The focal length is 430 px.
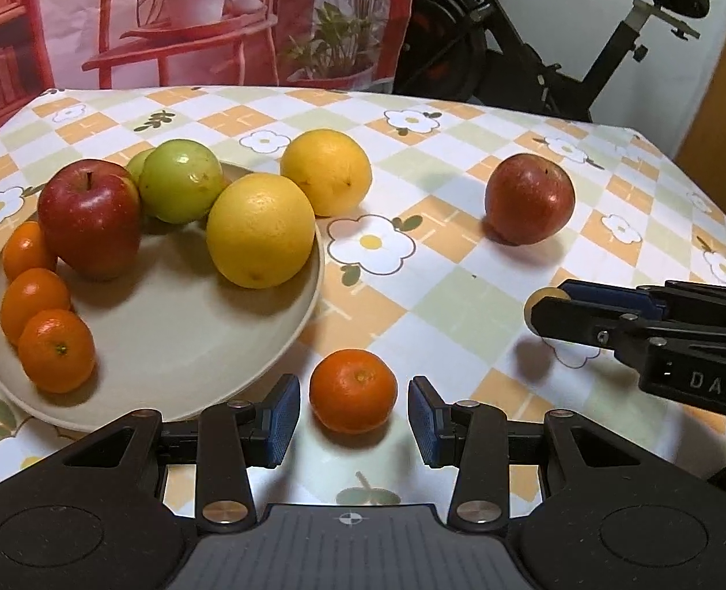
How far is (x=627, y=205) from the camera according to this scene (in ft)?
1.201

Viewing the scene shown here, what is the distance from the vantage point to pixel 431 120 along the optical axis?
1.383 feet

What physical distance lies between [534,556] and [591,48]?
1.555 m

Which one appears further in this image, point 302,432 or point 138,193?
point 138,193

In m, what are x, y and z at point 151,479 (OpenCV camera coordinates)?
(-0.042, 0.038, 0.074)

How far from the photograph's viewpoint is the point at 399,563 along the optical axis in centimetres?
5.0

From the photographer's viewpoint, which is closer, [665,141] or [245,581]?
[245,581]

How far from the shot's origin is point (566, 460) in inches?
2.85

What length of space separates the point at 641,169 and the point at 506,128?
0.627 ft

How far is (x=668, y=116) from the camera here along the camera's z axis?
3.490 ft

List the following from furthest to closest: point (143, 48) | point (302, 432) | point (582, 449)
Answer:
point (143, 48), point (302, 432), point (582, 449)

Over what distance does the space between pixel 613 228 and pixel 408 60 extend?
122.0cm

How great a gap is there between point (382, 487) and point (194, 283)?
0.142 metres

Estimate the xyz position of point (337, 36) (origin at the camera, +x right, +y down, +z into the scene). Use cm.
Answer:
(-6.3, -68.6, 99.7)

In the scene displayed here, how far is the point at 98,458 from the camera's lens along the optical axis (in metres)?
0.075

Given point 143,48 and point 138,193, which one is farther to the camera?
point 143,48

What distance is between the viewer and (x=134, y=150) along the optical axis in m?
0.317

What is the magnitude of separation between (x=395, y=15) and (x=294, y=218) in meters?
1.199

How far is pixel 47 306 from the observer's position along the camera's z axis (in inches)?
6.67

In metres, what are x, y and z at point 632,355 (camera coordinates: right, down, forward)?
(0.106, 0.024, 0.145)

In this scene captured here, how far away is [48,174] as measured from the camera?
28.3 cm

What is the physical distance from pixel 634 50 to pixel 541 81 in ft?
1.044

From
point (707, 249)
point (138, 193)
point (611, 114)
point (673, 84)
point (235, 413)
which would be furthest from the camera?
point (611, 114)
